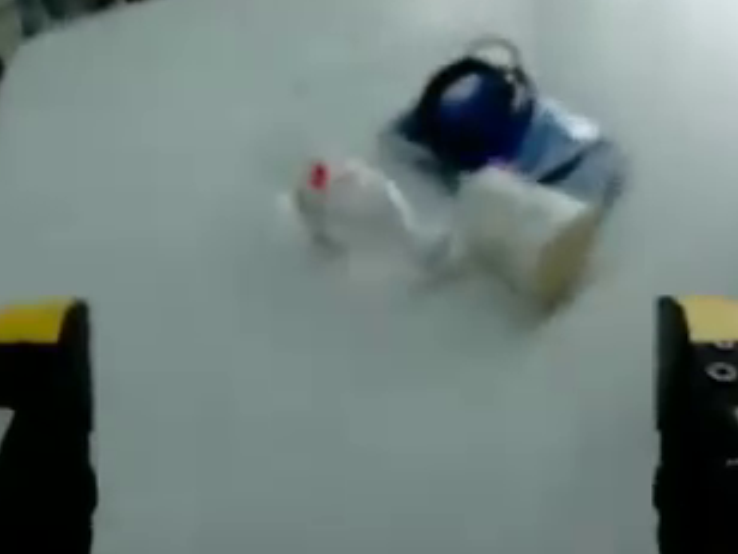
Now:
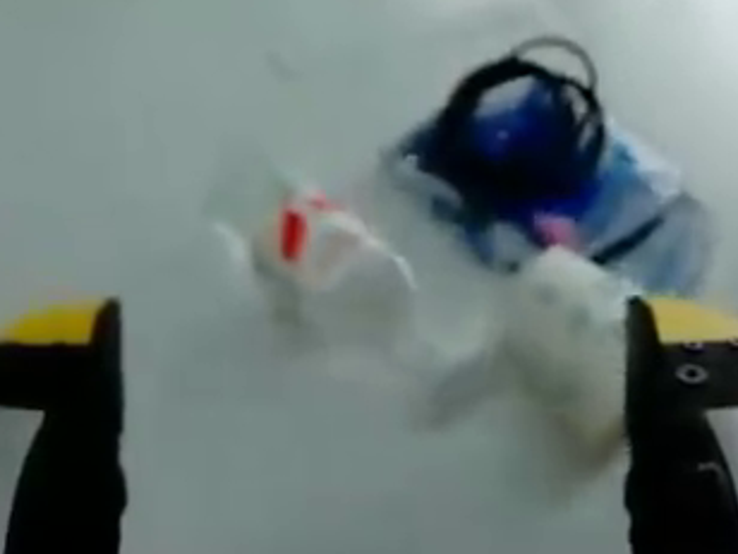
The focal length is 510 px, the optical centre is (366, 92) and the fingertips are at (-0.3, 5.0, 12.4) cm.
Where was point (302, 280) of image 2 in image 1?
[329, 208]
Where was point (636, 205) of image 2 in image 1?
[560, 147]
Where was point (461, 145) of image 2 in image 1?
[433, 120]
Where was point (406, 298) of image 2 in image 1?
[399, 213]
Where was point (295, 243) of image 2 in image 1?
[323, 182]
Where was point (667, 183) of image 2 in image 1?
[585, 131]
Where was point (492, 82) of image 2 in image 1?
[454, 77]
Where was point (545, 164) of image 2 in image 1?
[492, 127]
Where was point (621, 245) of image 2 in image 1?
[551, 176]
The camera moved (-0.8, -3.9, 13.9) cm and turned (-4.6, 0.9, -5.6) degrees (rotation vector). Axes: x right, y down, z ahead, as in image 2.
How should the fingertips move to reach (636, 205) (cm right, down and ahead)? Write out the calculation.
Match in image 1: (560, 147)
Lens distortion: too large to triangulate
Depth ≈ 26.1 cm
Right of the camera ≈ 15.6 cm
Down from the camera ≈ 6.5 cm
Offset = (right, down, depth) − fingertips = (15.6, 6.5, 26.1) − (-0.3, 5.0, 12.4) = (15.9, 1.5, 13.7) cm
Between the fingers? no
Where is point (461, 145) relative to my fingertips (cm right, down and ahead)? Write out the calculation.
Match in image 1: (433, 120)
Lens distortion: small
Corrected for the turn = (433, 120) rotated by (4.6, -0.9, 5.6) degrees = (424, 85)
Parallax in y = 85 − 145 = -60 px
Pixels from centre = 85 − 92 = -7 px
Depth = (focal length × move down − pixels from centre × move ahead) ÷ parallax = (510 × (-3.9) − (-7) × 13.9) ÷ (-60) = (-1989 − (-97.3)) ÷ (-60) = -1891.7 ÷ (-60) = 31.5 cm
Right of the camera = (x − centre x) × depth ÷ focal length = (461 − 366) × 31.5 ÷ 510 = 5.9 cm
Down from the camera = (y − centre y) × depth ÷ focal length = (145 − 92) × 31.5 ÷ 510 = 3.3 cm
Offset = (right, down, depth) − fingertips = (5.9, 3.3, 31.5) − (-0.3, 5.0, 12.4) = (6.2, -1.7, 19.1) cm
Between the fingers? no
